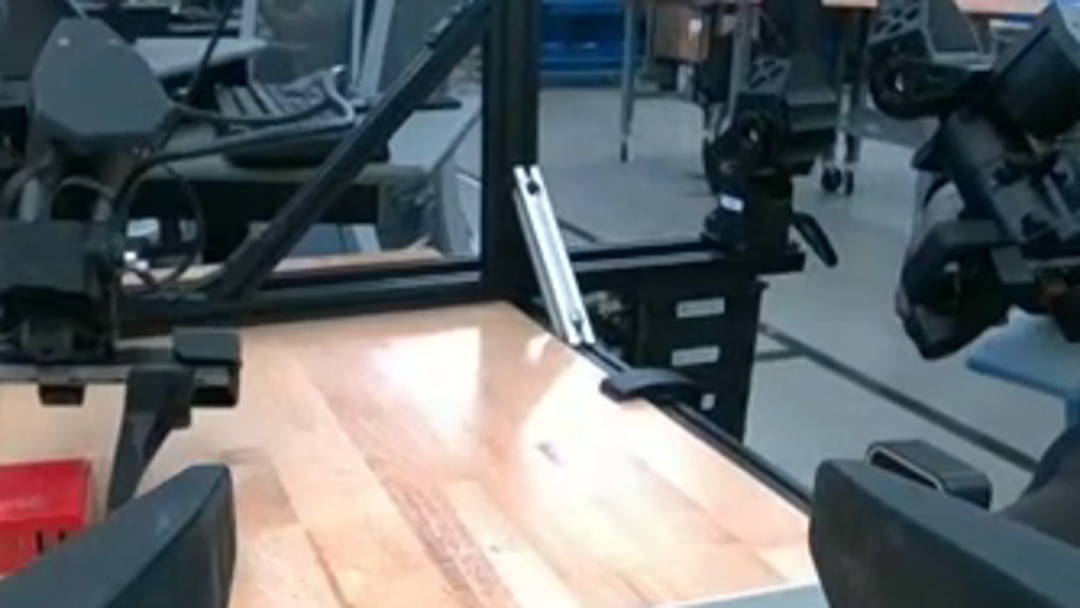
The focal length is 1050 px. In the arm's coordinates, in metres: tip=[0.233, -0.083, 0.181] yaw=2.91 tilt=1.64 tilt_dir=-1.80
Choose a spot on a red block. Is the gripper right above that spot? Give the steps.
Red block: at (37, 499)
Spot straight below the gripper: below the picture
Offset right in the picture ≈ -0.182 m
Offset up in the picture ≈ 0.322 m
Picture right, in the arm's axes = (cos(yaw), sin(yaw)) = (cos(2.91), sin(2.91)) = (-0.973, 0.230)
Picture up, in the arm's axes = (-sin(yaw), cos(yaw)) = (-0.230, -0.973)
Move = offset right × picture right + offset up × picture up = -0.182 × (-0.973, 0.230) + 0.322 × (-0.230, -0.973) = (0.103, -0.355) m
New position = tip + move = (0.233, -0.083) + (0.103, -0.355) = (0.336, -0.438) m
Length of the move = √(0.103² + (-0.355)²) = 0.370 m
Lined up (within 0.02 m)? 0.370 ≥ 0.02, so no
